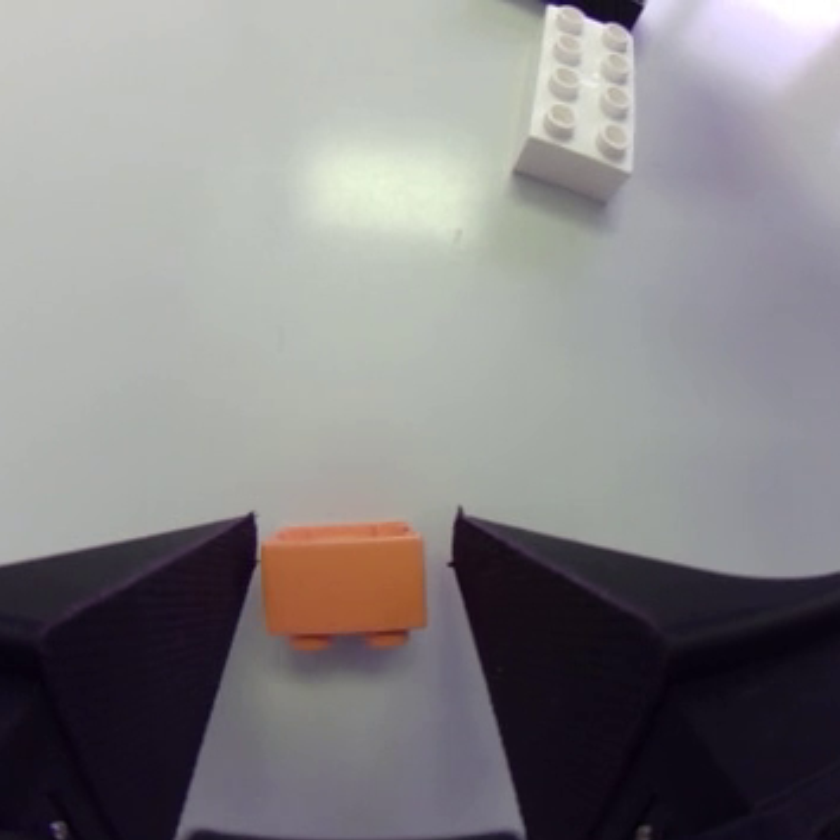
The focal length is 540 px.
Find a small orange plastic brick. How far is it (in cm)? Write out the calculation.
Pixel: (345, 589)
Edges: (265, 590), (424, 582)
Span in the image = √((424 - 265)² + (590 - 582)²) = 159 px
Real span ≈ 3.1 cm
Depth = focal length × real span / span in the image = 540 × 3.1 / 159 = 10.5 cm
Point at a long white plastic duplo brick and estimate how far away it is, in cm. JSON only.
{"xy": [577, 143], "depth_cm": 13.1}
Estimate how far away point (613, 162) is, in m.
0.130
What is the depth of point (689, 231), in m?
0.143
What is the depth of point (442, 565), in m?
0.129
